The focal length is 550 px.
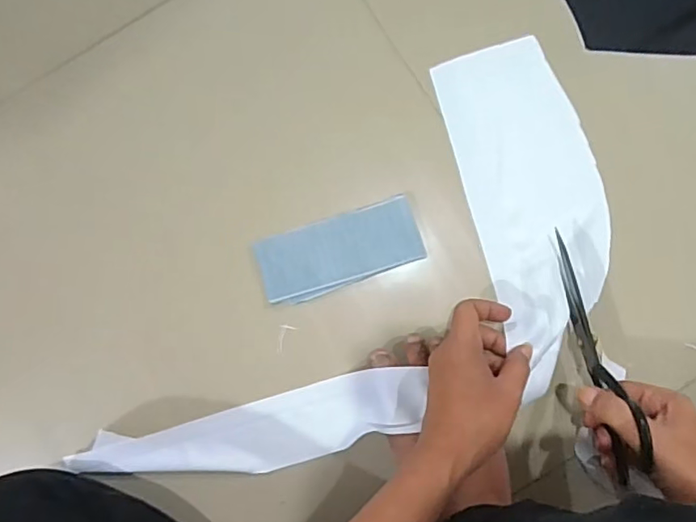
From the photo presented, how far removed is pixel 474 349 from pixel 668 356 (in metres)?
0.211

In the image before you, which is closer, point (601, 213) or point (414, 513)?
point (414, 513)

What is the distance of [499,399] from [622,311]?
182mm

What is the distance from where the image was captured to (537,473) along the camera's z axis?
1.650ft

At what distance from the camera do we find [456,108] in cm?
53.2

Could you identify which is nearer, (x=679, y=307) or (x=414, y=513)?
(x=414, y=513)

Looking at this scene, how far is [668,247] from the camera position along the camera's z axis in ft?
1.721

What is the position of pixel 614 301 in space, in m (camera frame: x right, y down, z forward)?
(0.259, 0.039, 0.518)

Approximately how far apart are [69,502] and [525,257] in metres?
0.428

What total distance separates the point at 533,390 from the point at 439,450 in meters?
0.136

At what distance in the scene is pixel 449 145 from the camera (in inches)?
21.06

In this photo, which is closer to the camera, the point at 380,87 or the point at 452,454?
the point at 452,454

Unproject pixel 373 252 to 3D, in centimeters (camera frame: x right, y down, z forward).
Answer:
(2.5, -0.8, 52.3)

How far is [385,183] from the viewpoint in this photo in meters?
0.536

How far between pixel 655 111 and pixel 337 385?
0.406 meters

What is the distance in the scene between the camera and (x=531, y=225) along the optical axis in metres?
0.522

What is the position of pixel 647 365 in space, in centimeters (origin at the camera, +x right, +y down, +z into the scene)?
(28.2, 9.9, 50.3)

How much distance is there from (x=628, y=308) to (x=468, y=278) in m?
0.157

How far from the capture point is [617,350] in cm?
50.7

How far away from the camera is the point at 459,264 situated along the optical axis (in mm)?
528

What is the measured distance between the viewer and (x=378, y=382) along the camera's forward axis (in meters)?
0.498
